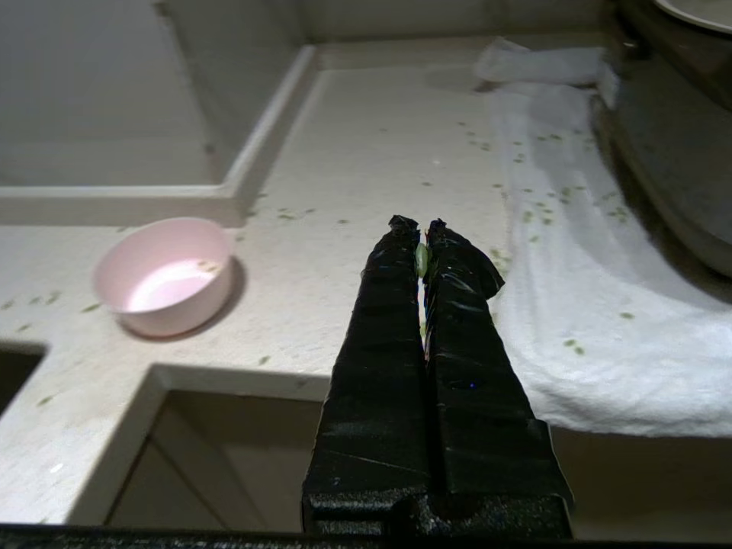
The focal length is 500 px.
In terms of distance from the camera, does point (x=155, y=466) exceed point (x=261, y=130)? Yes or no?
No
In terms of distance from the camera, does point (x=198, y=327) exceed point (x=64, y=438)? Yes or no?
Yes
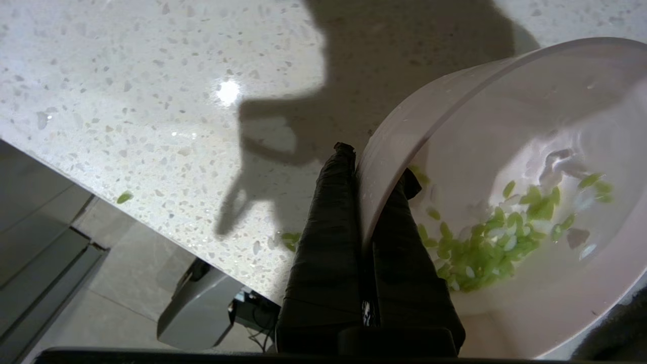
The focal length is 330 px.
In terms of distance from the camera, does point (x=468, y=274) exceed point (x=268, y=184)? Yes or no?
No
